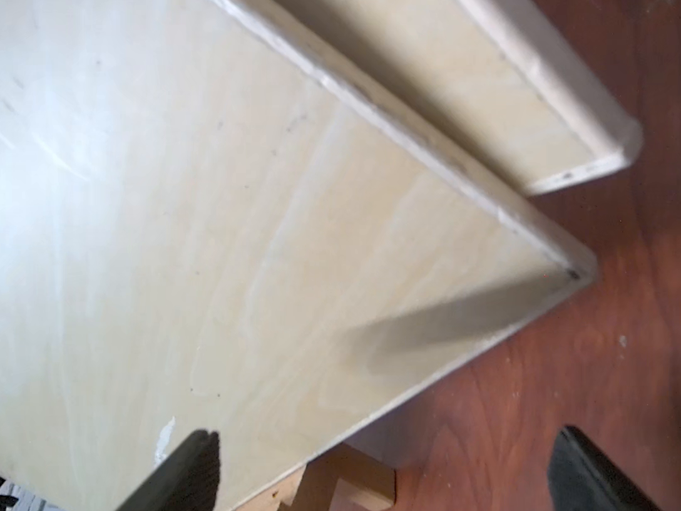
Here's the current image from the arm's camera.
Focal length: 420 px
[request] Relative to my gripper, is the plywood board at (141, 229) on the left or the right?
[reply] left
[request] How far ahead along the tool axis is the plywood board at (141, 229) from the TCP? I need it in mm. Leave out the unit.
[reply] 30
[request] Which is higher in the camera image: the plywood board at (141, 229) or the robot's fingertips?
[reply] the plywood board at (141, 229)
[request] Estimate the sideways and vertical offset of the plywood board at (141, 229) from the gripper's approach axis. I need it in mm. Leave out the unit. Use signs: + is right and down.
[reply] (-62, -38)
